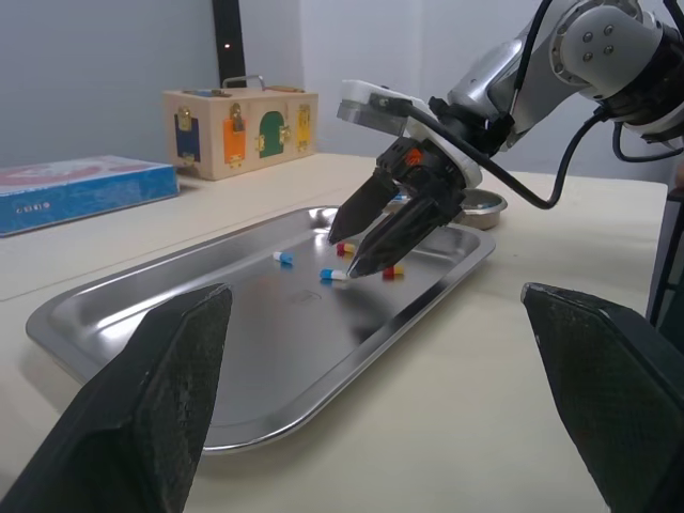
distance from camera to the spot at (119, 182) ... 55.8 cm.
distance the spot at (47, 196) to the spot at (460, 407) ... 52.5 cm.
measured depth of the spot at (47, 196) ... 49.9 cm.
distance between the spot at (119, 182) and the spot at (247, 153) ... 23.9 cm.
